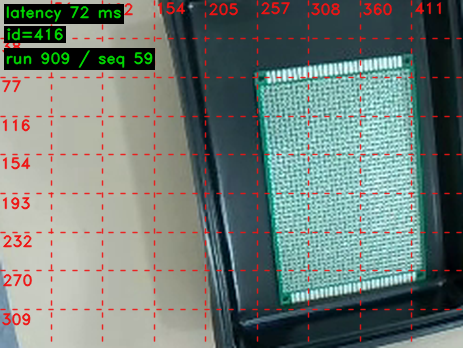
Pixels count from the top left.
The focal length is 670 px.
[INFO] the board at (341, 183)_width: 0.077 m
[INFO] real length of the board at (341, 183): 0.117 m
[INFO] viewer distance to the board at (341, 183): 0.327 m
